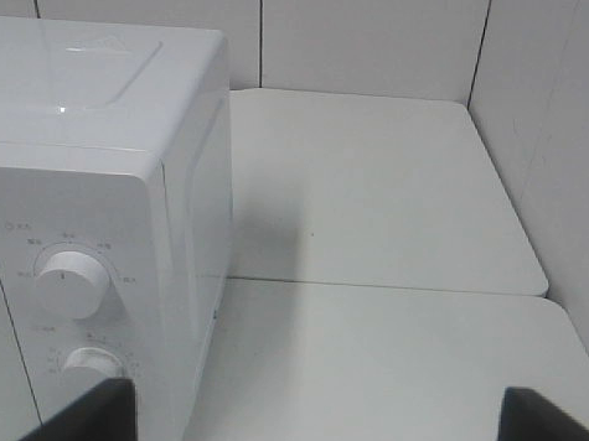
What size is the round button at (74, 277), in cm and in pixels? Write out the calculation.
Physical size ≈ 3.8 cm
Opposite edges: (57, 313), (86, 254)
Size in pixels = √((86 - 57)² + (313 - 254)²) = 66 px
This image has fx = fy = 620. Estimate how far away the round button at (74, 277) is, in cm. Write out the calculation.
Distance from the camera = focal length × physical size / size in pixels = 620 × 3.8 / 66 = 35.7 cm
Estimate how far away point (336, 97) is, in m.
1.086
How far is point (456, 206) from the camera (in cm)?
80.6
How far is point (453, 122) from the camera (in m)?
1.030
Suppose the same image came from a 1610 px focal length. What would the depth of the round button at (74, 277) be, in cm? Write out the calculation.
Distance from the camera = focal length × physical size / size in pixels = 1610 × 3.8 / 66 = 92.7 cm
